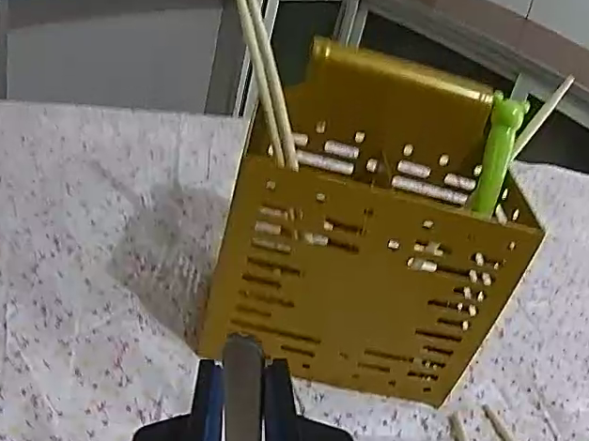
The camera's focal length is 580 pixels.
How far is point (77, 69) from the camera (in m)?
1.097
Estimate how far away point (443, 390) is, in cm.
31.9
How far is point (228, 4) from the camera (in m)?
1.261
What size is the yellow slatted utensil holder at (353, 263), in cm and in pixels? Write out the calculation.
Real size: about 18.4 cm
Opposite edges: (345, 387), (424, 67)
Size in the image = sqrt((424 - 345)^2 + (387 - 67)^2) = 330 px
